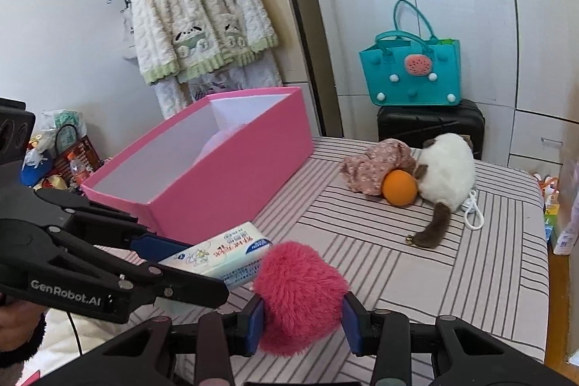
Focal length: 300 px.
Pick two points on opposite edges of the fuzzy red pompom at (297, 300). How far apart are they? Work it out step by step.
Real size ≈ 5.8 cm
Edges: (284, 355), (310, 247)
Apparent size = sqrt((310 - 284)^2 + (355 - 247)^2) = 111 px
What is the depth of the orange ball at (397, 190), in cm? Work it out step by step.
Real size ≈ 4.0 cm
Edges: (391, 204), (407, 172)
Apparent size = sqrt((407 - 391)^2 + (204 - 172)^2) = 36 px
Distance from the camera = focal length * real size / apparent size = 300 * 4.0 / 36 = 33.3 cm
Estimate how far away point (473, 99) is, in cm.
86.2
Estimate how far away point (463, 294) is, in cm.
23.5
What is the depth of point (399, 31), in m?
0.601
